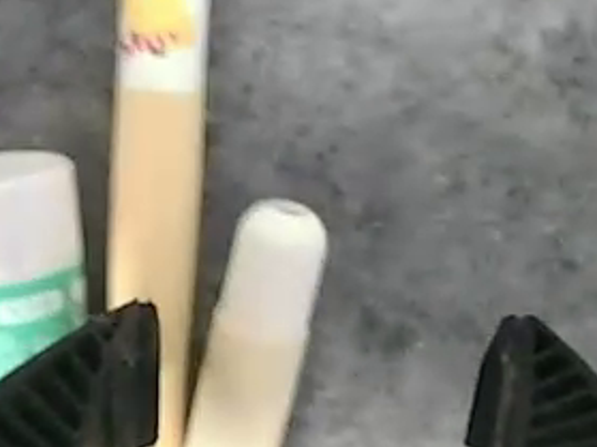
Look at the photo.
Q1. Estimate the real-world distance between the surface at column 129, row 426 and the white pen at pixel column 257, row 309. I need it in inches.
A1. 0.9 in

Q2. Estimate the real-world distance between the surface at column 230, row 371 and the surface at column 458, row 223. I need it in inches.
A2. 1.5 in

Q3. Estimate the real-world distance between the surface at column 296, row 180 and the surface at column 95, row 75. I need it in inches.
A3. 1.2 in

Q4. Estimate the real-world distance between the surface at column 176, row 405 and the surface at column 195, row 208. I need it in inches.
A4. 1.1 in

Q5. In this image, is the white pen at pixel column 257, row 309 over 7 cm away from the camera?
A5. Yes

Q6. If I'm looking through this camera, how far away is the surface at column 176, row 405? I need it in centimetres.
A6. 13.3 cm

